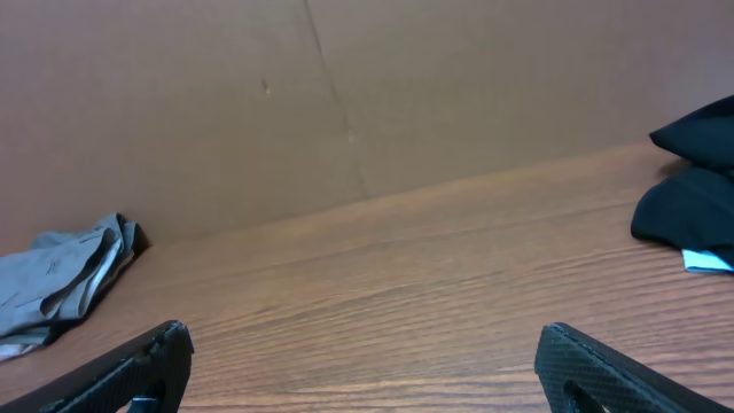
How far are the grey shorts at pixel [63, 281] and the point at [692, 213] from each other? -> approximately 79.9 centimetres
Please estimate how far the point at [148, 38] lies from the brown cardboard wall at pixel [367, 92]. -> approximately 34.1 centimetres
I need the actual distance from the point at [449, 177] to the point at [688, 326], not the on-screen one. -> approximately 38.3 centimetres
